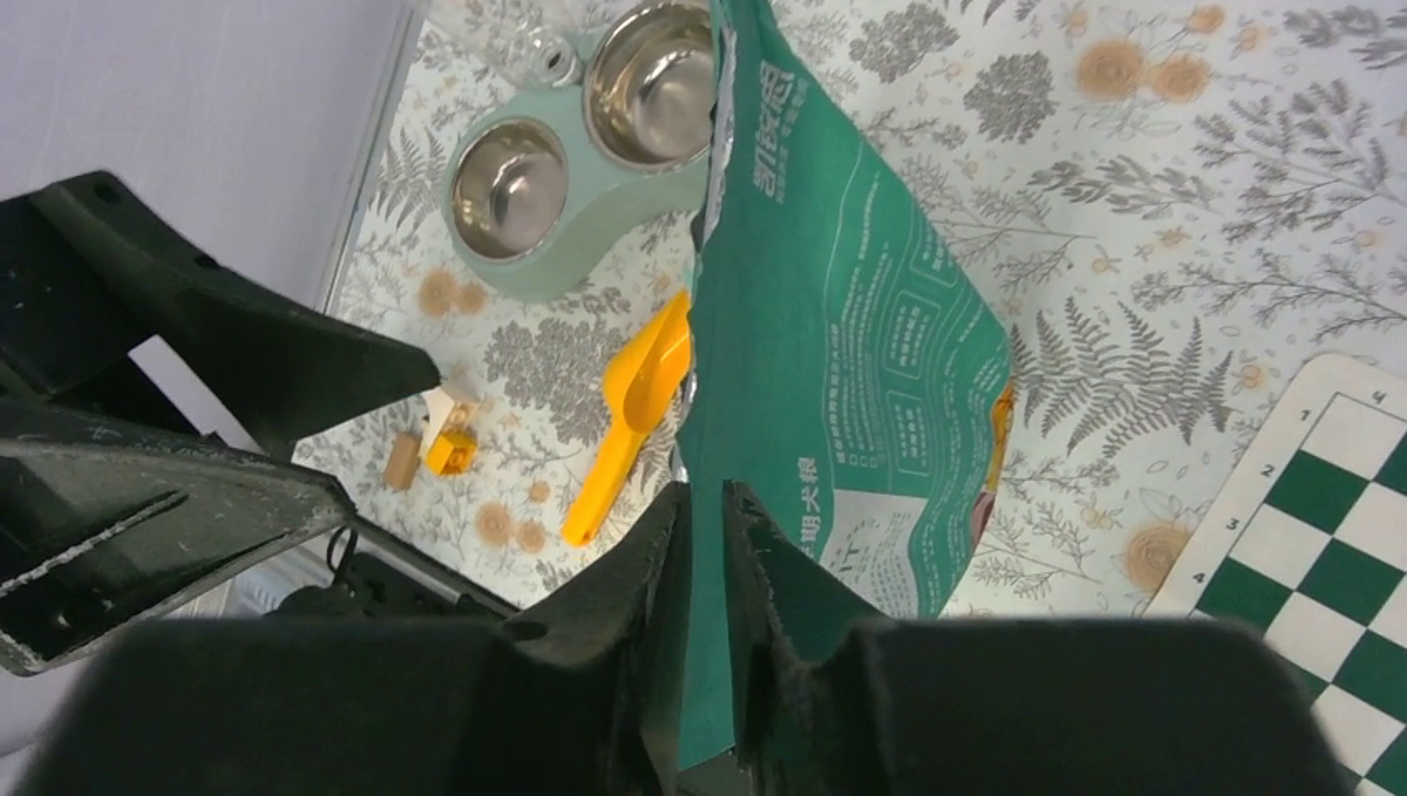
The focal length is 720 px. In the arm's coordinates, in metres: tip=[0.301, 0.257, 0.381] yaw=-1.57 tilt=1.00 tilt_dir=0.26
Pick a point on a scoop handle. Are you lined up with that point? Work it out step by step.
Scoop handle: at (623, 443)
Spot straight below the gripper: (809, 482)
Gap right in the image ≈ -0.212 m
Gap up in the image ≈ 0.020 m
Image right, in the arm's axes = (cos(yaw), sin(yaw)) = (cos(-1.57), sin(-1.57)) = (0.001, -1.000)
Image up, in the arm's axes = (-sin(yaw), cos(yaw)) = (1.000, 0.001)
Move = gap right × image right + gap up × image up = -0.212 × (0.001, -1.000) + 0.020 × (1.000, 0.001) = (0.020, 0.212) m
Target = tip + move = (0.301, 0.257) + (0.020, 0.212) = (0.321, 0.469) m
Length of the move = √(0.020² + 0.212²) = 0.213 m
Lined up (within 0.02 m)? 0.213 ≥ 0.02, so no
